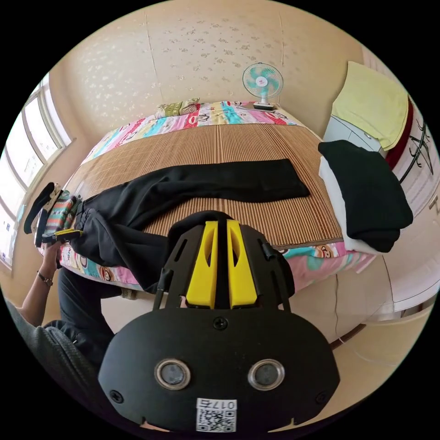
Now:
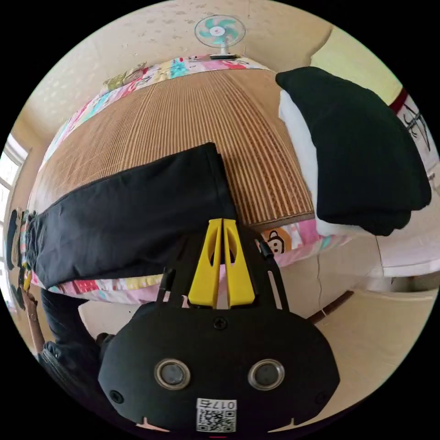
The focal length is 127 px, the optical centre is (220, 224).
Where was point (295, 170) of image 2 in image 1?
[329, 211]
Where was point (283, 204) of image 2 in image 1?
[325, 229]
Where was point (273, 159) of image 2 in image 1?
[318, 204]
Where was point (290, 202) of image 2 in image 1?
[329, 228]
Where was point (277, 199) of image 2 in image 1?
[323, 227]
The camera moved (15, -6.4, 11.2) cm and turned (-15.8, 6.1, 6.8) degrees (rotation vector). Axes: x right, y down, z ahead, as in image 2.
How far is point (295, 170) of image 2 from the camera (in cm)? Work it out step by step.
In image 1: (329, 211)
Lens distortion: too large to triangulate
Depth by eye ≈ 18.3 cm
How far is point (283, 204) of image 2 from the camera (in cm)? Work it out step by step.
In image 1: (325, 229)
Lens distortion: too large to triangulate
Depth by eye ≈ 17.3 cm
